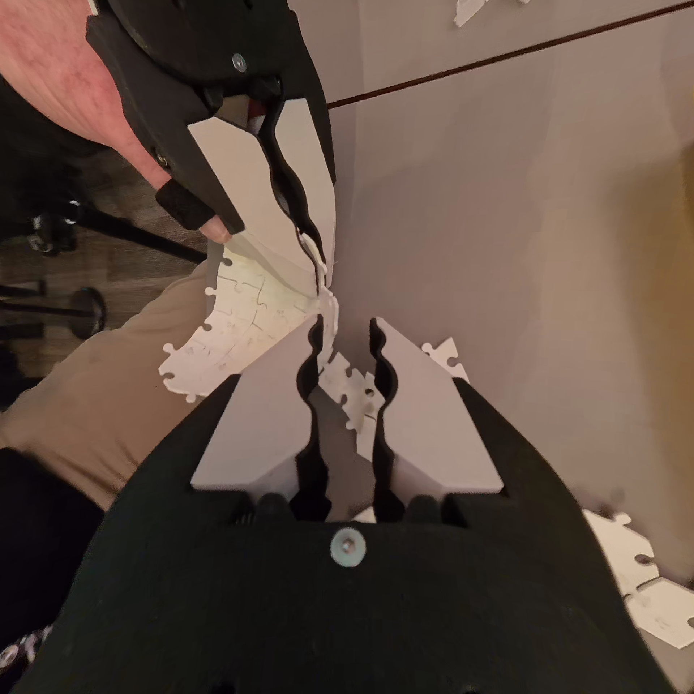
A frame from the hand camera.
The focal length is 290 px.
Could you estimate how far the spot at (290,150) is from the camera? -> 141mm
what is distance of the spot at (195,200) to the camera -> 134mm
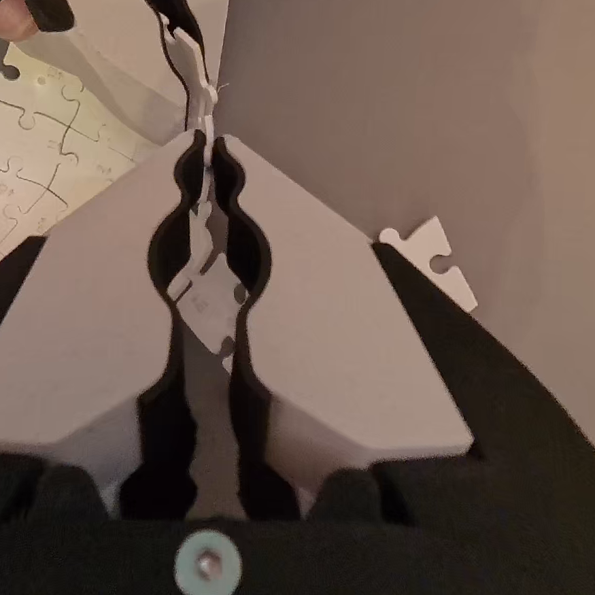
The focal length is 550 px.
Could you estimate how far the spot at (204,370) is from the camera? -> 187mm
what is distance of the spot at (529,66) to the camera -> 163mm
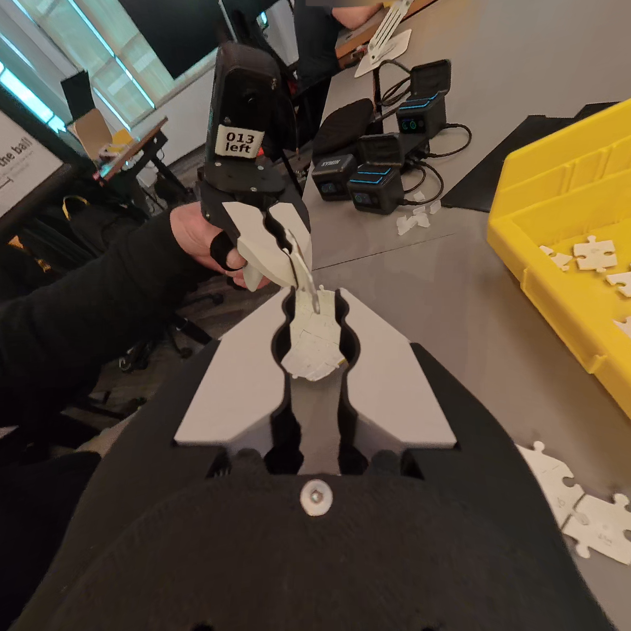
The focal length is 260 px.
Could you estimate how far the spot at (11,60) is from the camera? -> 3656mm
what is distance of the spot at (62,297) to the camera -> 298mm
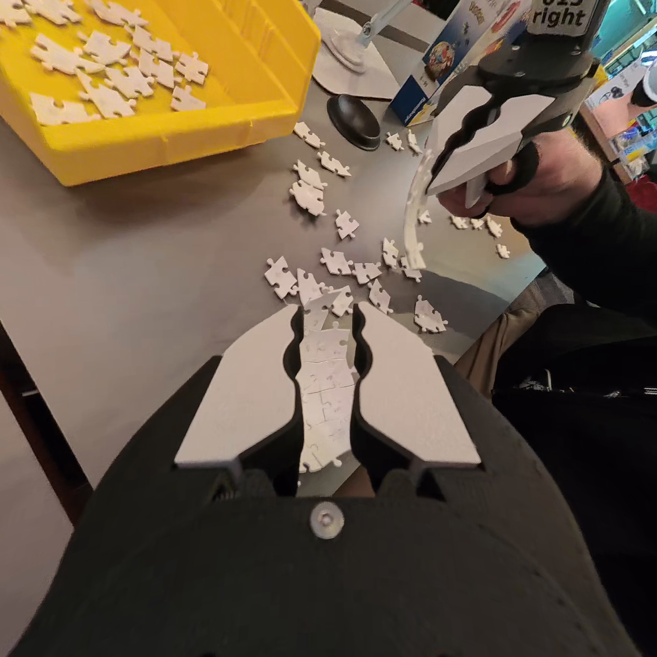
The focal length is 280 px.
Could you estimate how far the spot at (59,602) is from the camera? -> 43mm
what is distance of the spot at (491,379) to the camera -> 398mm
